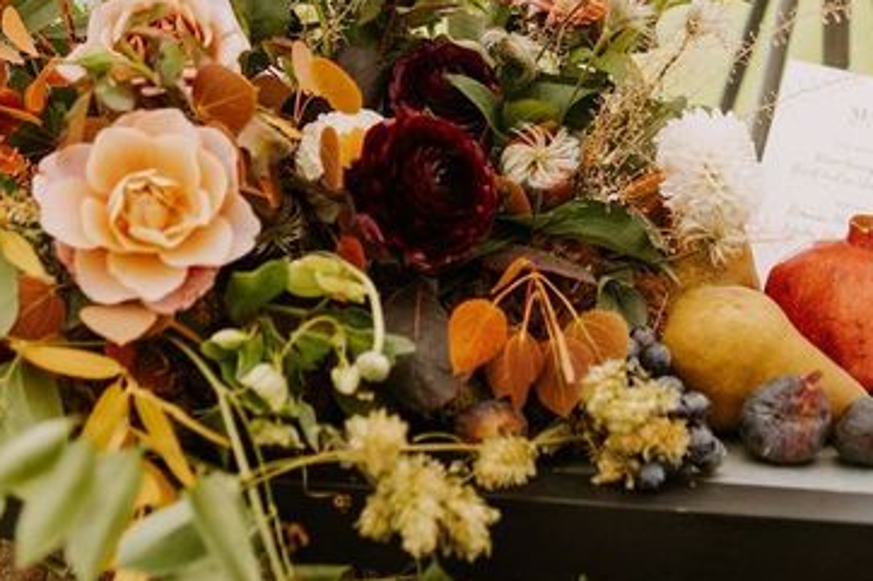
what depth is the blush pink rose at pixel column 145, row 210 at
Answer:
~107.0 cm
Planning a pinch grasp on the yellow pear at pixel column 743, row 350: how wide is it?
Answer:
~6.2 cm
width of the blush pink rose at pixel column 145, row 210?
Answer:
~8.7 cm
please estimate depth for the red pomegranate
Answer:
~120.2 cm
